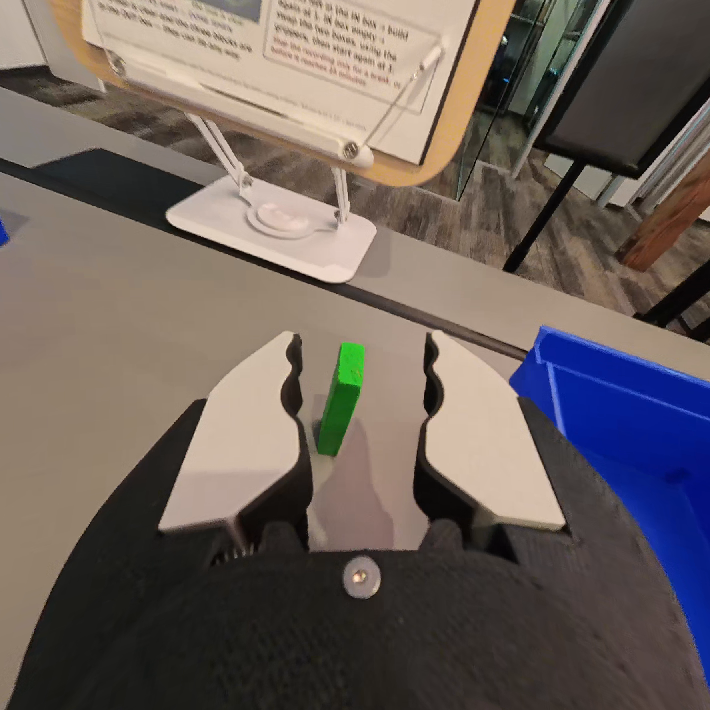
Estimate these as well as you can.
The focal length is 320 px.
At what distance from the camera does the dark green block seen at (342, 398) appear? Measure in centimetres. No need to be exact.
18 centimetres.
Is it the white stand seen at (273, 234) or the printed sheet seen at (273, 51) that's closer to the camera?
The printed sheet.
In terms of depth, which comes first from the camera: point (124, 101) or the grey table seen at (107, 321)?
The grey table seen at (107, 321).
Next, the distance between the dark green block seen at (342, 398) and the printed sheet seen at (273, 51). Measure in centimetres. No need to be exact.
26 centimetres.
How much farther away does point (73, 58) sit than point (216, 413)? Measure in centimetres. No need to be exact.
226 centimetres.
How far does point (59, 230) lie from the point of view of this shot? Measure in centimetres. No need to be exact.
33 centimetres.
